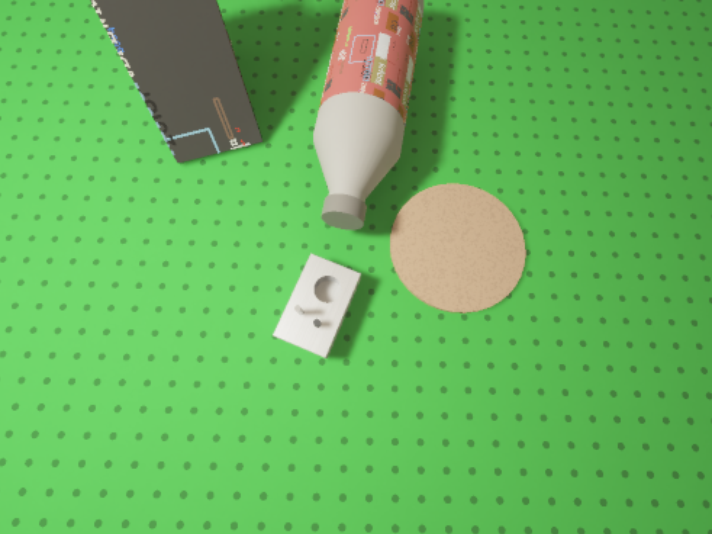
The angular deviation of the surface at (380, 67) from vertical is 75 degrees.
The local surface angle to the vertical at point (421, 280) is 90 degrees.
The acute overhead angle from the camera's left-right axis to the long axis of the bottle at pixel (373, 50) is 80 degrees.
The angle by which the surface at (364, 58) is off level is 6 degrees.
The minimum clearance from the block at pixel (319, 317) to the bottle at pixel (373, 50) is 1.0 inches.
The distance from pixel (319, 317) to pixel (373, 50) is 7.3 inches.
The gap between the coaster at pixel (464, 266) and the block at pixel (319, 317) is 1.1 inches.
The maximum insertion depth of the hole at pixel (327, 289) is 0.6 inches.
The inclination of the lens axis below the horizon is 74 degrees.
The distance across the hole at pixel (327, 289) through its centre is 0.8 inches.
